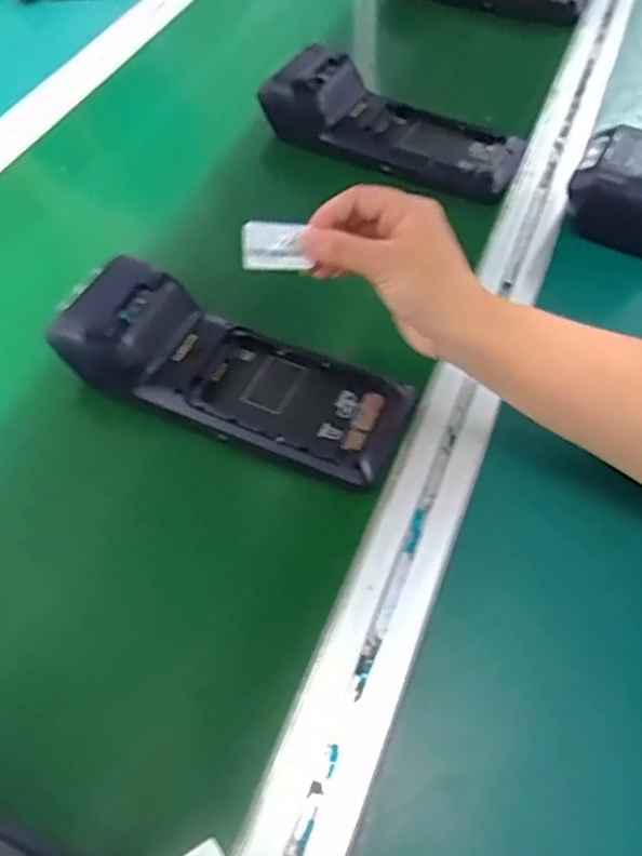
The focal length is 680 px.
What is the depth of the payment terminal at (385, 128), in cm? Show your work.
Edges: (265, 83), (515, 172)
Actual size ~ 22.4 cm
Size in the image = sqrt((515 - 265)**2 + (172 - 83)**2) = 265 px
Depth = focal length * actual size / size in the image = 680 * 22.4 / 265 = 57.5 cm
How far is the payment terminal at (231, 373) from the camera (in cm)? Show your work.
Edges: (63, 304), (391, 458)
Actual size ~ 22.9 cm
Size in the image = sqrt((391 - 63)**2 + (458 - 304)**2) = 362 px
Depth = focal length * actual size / size in the image = 680 * 22.9 / 362 = 43.0 cm
